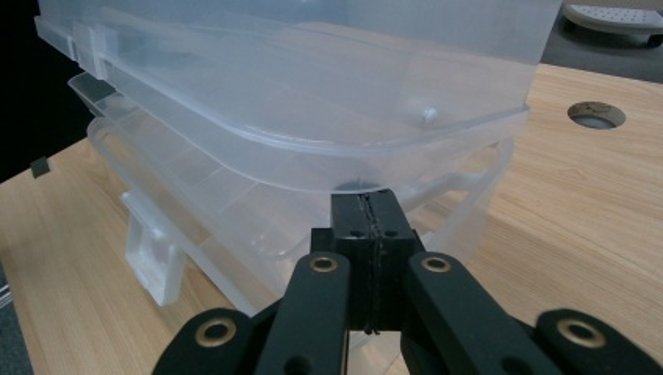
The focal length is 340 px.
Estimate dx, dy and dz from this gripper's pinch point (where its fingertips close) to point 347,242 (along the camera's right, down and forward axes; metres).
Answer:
(-0.005, 0.007, -0.030)

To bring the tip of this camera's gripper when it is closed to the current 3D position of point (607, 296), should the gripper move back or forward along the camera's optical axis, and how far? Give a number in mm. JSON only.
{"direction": "forward", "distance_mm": 115}

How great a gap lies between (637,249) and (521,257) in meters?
0.080

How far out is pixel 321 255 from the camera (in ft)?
0.253

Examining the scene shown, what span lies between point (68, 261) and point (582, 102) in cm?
56.4

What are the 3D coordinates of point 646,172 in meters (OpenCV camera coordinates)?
(0.274, -0.013, 0.292)

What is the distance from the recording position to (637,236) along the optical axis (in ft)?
0.830

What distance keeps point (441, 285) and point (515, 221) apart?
25.2 cm

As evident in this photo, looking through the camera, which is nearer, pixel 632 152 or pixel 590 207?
pixel 590 207

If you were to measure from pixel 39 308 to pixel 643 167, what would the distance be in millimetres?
547

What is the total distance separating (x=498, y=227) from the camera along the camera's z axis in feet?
0.920

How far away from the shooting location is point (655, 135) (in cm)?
32.1

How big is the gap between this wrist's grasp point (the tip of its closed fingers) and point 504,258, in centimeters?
19.9

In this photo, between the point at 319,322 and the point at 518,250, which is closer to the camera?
the point at 319,322

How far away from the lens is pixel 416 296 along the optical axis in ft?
0.227

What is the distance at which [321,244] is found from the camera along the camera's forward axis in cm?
9.1

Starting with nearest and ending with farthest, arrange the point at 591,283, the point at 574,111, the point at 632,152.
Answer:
the point at 591,283 < the point at 632,152 < the point at 574,111

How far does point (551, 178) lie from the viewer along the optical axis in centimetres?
30.5

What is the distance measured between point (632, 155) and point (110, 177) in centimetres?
56.3

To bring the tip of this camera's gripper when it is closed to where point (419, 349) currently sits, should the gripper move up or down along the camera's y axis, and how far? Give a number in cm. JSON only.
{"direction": "down", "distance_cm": 2.8}

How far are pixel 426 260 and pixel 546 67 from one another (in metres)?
0.469

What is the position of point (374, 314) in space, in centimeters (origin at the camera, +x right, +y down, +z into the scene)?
(1.1, 3.2, 8.4)

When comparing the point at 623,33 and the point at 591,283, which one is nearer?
the point at 591,283

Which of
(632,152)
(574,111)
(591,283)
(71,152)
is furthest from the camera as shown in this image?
(71,152)

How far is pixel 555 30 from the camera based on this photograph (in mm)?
1671

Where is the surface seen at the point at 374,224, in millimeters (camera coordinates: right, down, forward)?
(12, 10, 90)

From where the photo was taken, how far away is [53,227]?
373 millimetres
